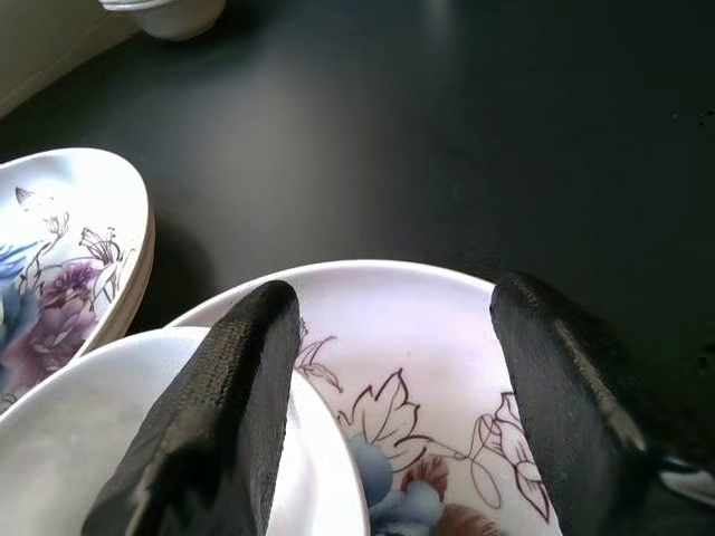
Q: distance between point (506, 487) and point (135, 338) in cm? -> 12.9
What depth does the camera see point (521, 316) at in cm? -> 8.9
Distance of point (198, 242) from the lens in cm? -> 25.3
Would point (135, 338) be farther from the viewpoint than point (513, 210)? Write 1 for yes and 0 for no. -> 0
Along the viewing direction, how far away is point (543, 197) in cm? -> 21.9
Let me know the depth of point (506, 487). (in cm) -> 13.4
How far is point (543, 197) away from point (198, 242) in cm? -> 18.4
